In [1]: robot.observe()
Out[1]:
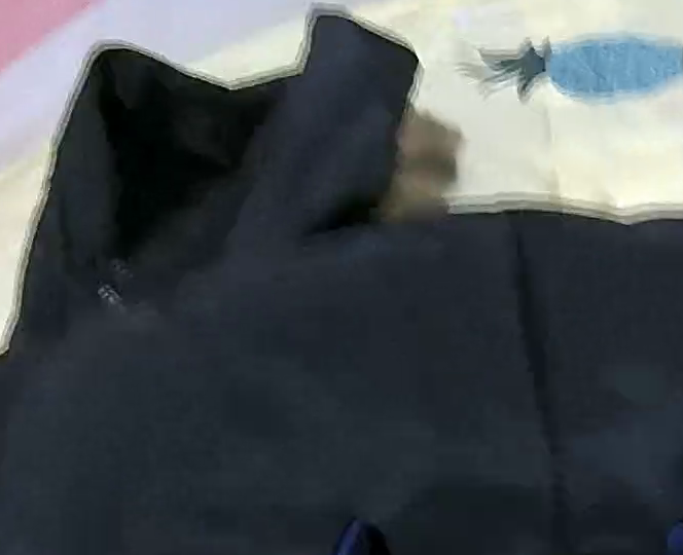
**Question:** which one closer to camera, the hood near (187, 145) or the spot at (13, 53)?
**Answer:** hood near (187, 145)

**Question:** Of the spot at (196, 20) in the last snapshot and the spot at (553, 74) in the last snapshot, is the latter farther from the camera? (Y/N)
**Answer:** N

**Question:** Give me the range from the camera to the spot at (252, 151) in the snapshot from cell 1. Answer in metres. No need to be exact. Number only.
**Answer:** 0.44

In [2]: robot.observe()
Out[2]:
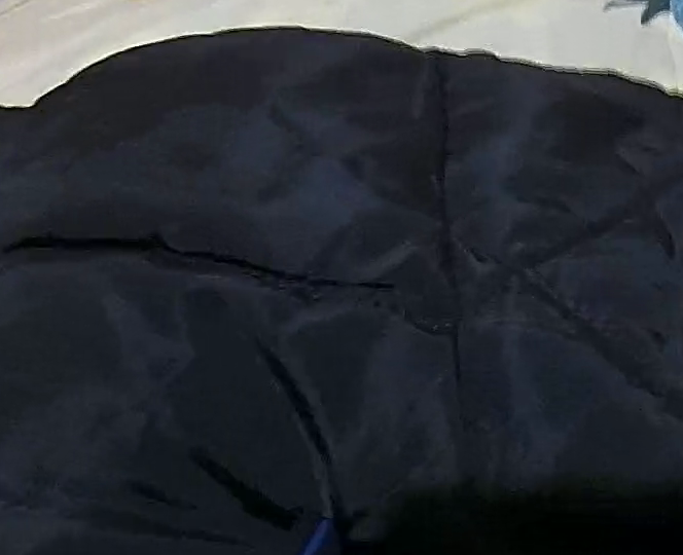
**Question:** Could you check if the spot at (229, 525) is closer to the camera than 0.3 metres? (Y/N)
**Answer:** Y

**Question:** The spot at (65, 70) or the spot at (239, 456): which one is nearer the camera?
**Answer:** spot at (239, 456)

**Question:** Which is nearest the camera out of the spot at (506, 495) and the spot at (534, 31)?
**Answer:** spot at (506, 495)

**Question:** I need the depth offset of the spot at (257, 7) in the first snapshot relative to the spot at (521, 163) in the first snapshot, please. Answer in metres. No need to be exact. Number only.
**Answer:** 0.32

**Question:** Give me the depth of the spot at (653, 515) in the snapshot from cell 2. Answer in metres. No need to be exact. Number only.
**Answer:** 0.10

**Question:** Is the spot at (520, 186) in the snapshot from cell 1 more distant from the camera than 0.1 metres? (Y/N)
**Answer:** Y

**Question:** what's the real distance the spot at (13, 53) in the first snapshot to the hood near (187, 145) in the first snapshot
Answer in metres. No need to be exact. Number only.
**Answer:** 0.52

